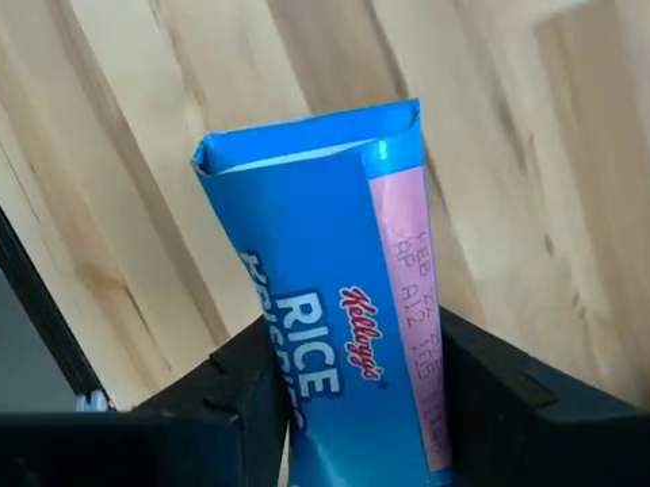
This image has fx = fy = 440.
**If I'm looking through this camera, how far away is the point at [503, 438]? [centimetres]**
6.5 centimetres.

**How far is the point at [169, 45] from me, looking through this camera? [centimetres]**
20.7 centimetres.

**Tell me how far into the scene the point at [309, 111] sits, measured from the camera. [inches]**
8.1 inches.

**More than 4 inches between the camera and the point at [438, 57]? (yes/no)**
Yes.

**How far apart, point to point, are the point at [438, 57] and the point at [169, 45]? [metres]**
0.125 metres.

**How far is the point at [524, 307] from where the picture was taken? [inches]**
8.5 inches.

